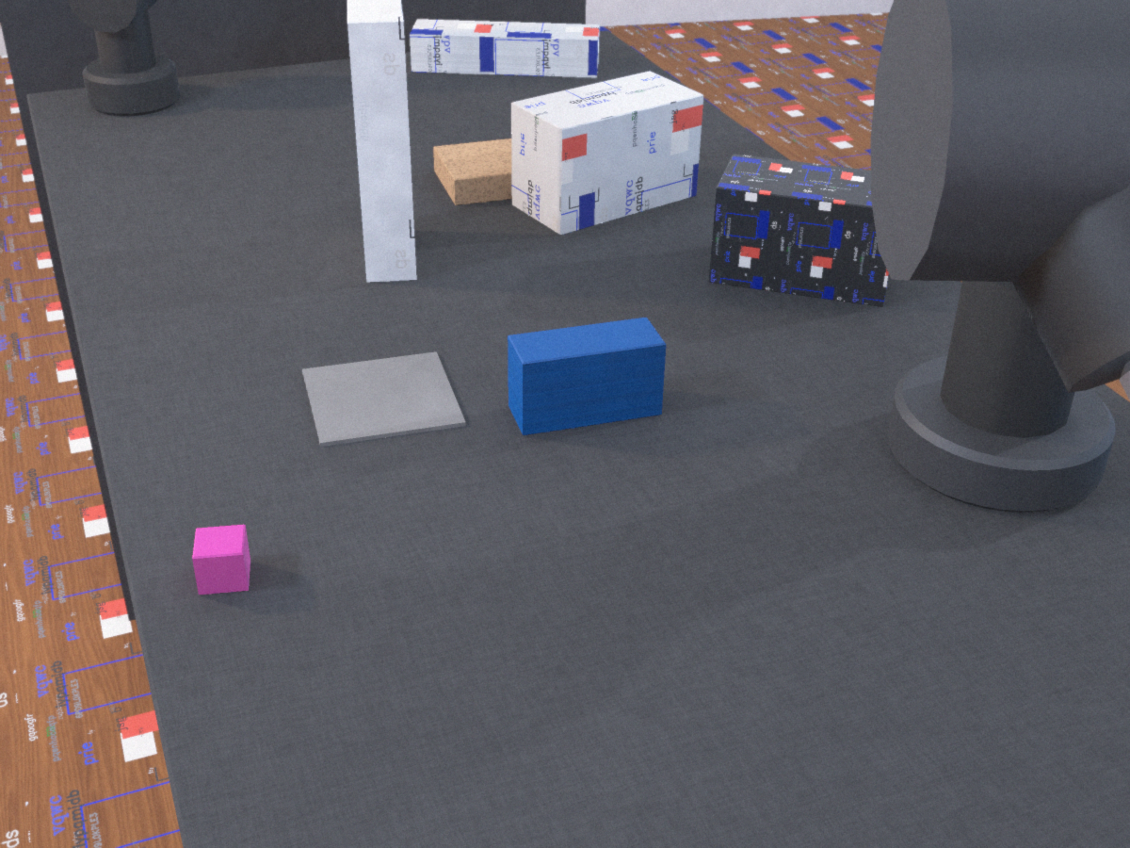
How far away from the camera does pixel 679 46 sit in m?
3.770

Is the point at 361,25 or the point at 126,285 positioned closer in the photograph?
the point at 361,25

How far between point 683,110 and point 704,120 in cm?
20.4

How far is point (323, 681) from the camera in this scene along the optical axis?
0.624 meters

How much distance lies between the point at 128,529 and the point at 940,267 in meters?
0.487

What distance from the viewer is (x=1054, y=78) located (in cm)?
35.3

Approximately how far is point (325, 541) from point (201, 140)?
23.44 inches

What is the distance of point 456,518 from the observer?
2.395 feet

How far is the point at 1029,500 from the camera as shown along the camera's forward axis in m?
0.733

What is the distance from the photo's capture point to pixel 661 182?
3.500 ft

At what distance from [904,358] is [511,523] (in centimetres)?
31.0

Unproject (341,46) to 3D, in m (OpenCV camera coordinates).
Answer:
(-0.242, -0.408, 1.458)

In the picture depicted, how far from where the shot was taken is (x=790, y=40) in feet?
12.559

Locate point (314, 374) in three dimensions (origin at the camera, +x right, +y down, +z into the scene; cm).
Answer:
(-15.8, -3.1, 84.9)

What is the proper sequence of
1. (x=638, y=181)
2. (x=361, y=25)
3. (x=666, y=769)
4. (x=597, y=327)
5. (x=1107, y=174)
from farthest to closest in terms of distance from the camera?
(x=638, y=181), (x=361, y=25), (x=597, y=327), (x=666, y=769), (x=1107, y=174)

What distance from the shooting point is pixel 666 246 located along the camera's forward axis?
1018 millimetres

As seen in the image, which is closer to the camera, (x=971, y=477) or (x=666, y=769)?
(x=666, y=769)

